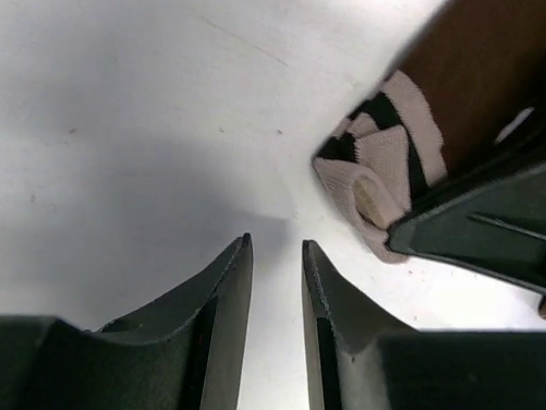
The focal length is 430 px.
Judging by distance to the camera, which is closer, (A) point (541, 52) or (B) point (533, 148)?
(B) point (533, 148)

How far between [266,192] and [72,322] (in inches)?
2.99

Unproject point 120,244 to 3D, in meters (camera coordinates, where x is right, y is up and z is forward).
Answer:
(-0.047, -0.012, 0.134)

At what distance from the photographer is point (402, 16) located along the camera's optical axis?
15.4cm

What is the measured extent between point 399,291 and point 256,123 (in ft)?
0.465

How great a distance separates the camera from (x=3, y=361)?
0.033 m

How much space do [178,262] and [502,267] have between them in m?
0.138

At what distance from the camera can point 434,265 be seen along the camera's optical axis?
243 mm

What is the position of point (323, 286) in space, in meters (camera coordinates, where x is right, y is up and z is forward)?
(0.012, -0.019, 0.098)

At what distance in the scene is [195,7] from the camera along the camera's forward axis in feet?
0.379

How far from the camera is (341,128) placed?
6.33 inches

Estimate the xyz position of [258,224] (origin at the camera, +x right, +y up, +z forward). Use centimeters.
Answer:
(-0.5, -0.7, 16.0)

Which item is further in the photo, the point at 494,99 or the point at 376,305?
the point at 494,99

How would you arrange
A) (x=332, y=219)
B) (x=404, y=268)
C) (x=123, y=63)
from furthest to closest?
1. (x=404, y=268)
2. (x=332, y=219)
3. (x=123, y=63)

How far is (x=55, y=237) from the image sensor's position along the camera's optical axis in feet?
0.403

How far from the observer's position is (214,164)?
0.140 metres

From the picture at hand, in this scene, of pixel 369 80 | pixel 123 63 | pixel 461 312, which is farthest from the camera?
pixel 461 312

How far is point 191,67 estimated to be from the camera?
122mm

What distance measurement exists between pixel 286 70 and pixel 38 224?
0.086m

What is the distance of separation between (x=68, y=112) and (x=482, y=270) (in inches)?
6.65

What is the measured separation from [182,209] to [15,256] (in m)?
0.048

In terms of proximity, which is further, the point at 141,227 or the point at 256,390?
the point at 256,390

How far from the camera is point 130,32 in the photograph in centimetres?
11.0
